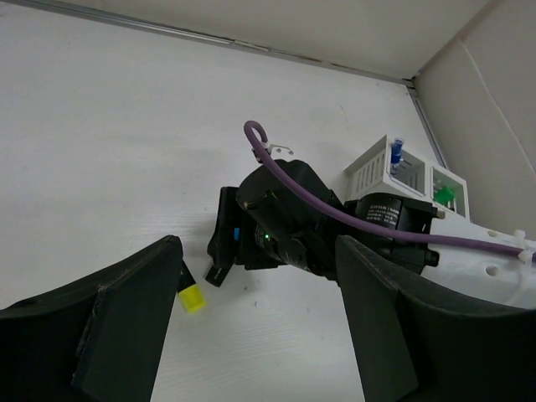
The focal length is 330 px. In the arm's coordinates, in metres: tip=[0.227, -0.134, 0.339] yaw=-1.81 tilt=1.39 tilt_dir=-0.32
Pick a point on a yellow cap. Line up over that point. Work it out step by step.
Yellow cap: at (193, 298)
Where the gripper would land: (164, 329)
Error right in the picture ≈ 0.030 m
Error up in the picture ≈ 0.039 m
Picture right, in the arm's axes = (cos(yaw), sin(yaw)) = (cos(-1.81), sin(-1.81)) = (-0.237, -0.972)
Picture up, in the arm's axes = (-sin(yaw), cos(yaw)) = (0.972, -0.237)
Move = error right × picture right + error up × picture up = 0.030 × (-0.237, -0.972) + 0.039 × (0.972, -0.237) = (0.031, -0.038) m
Goal = tip + move = (0.227, -0.134) + (0.031, -0.038) = (0.258, -0.172) m
Length of the move = √(0.031² + (-0.038)²) = 0.049 m
Lined up before the move (within 0.02 m)? 0.049 ≥ 0.02, so no
